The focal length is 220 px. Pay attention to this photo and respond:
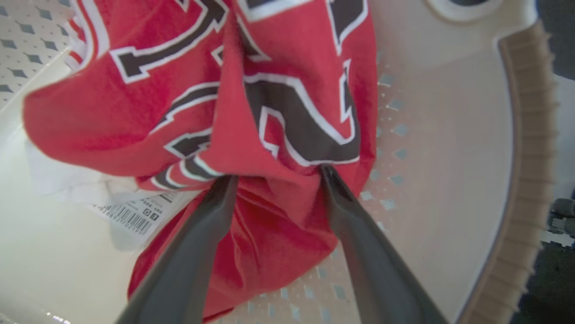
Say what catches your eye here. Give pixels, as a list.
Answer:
- jersey (278, 90)

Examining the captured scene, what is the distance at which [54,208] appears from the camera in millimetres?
146

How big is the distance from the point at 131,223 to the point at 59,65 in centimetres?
11.7

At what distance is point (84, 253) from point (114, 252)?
20 millimetres

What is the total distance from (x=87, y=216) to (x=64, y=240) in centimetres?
2.3

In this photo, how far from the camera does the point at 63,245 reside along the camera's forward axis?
0.149 meters

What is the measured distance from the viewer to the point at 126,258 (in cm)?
16.2

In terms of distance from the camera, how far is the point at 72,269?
0.151 m

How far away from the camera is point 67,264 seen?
0.150 meters

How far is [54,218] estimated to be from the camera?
5.76 inches

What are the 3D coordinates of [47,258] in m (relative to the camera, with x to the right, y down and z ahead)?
(-0.169, 0.074, 0.146)

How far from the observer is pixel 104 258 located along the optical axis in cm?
15.8

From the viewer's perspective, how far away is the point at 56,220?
147 millimetres

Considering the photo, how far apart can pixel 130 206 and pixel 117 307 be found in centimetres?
7.9

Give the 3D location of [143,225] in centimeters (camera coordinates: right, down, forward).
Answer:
(-10.8, 5.3, 16.5)
